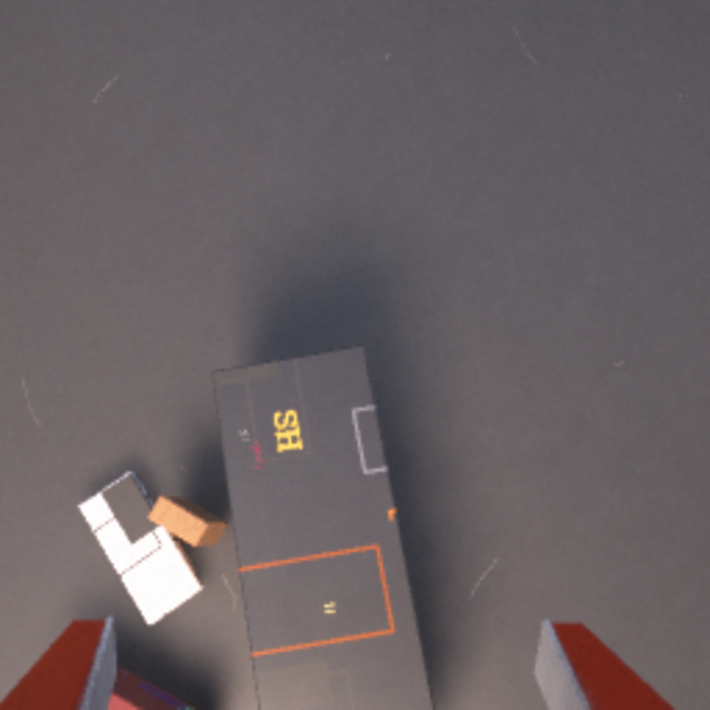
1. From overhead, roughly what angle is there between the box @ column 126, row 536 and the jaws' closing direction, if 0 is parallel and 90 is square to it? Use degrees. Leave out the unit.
55
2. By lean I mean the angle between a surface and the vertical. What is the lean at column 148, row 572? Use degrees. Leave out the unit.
90
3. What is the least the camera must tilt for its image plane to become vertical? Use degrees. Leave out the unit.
78
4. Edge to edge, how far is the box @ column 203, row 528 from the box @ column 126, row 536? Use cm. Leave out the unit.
0.4
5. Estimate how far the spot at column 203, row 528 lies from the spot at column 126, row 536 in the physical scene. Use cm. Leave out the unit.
5.8
